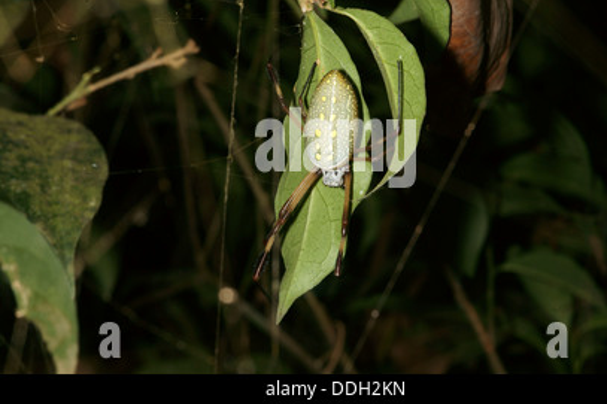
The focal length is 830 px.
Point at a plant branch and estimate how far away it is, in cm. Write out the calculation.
Pixel: (121, 76)
Opposite edges: (46, 112), (197, 45)
Apparent size = sqrt((197 - 46)^2 + (112 - 45)^2) = 165 px
Actual size ≈ 3.6 cm
Depth = focal length * actual size / apparent size = 830 * 3.6 / 165 = 18.1 cm
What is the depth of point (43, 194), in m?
0.15
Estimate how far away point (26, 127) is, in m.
0.16
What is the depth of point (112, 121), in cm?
26.2
